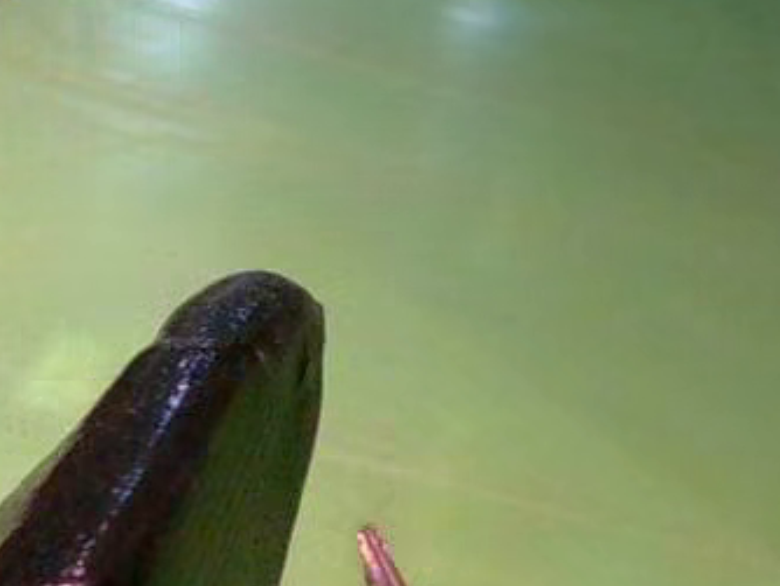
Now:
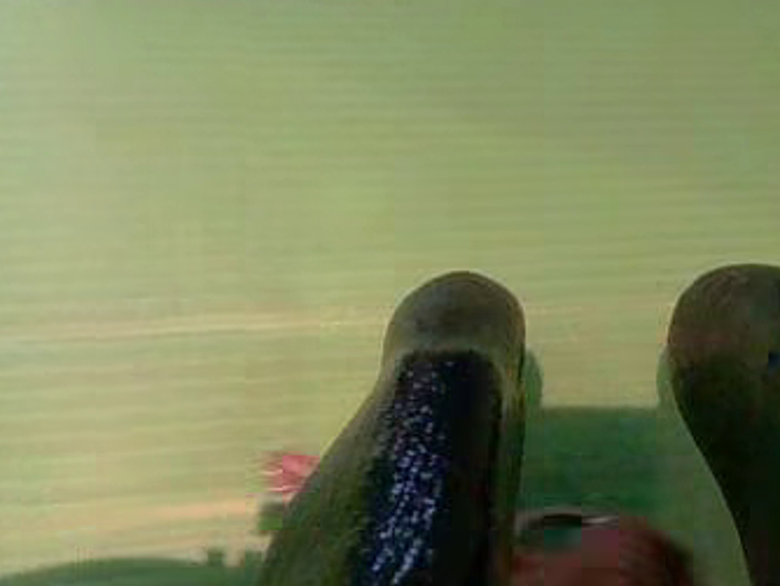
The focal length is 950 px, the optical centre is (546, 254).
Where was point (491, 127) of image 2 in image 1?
[543, 394]
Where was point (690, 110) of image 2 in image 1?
[647, 414]
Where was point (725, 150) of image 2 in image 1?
[658, 439]
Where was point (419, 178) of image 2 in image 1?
[500, 409]
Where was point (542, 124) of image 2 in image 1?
[569, 400]
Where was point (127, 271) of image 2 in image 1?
[355, 412]
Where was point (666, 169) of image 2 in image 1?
[624, 439]
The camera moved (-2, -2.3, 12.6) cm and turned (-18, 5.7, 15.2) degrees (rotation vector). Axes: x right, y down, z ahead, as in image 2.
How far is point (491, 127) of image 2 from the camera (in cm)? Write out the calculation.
Match in image 1: (543, 394)
Lens distortion: small
Corrected for the turn = (543, 394) rotated by (18, -5.7, -15.2) degrees = (446, 105)
Shift in x = 446 − 491 = -45 px
Pixels from centre = 446 − 546 = -100 px
Depth = (focal length × move right − pixels from centre × move ahead) / shift = (950 × (-2) − (-100) × 12.6) / (-45) = (-1900 − (-1260)) / (-45) = -640 / (-45) = 14.2 cm
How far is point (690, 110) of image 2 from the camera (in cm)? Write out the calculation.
Match in image 1: (647, 414)
Lens distortion: small
Corrected for the turn = (647, 414) rotated by (18, -5.7, -15.2) degrees = (551, 97)
Shift in x = 551 − 690 = -139 px
Pixels from centre = 551 − 546 = 5 px
Depth = (focal length × move right − pixels from centre × move ahead) / shift = (950 × (-2) − 5 × 12.6) / (-139) = (-1900 − 63) / (-139) = -1963 / (-139) = 14.1 cm
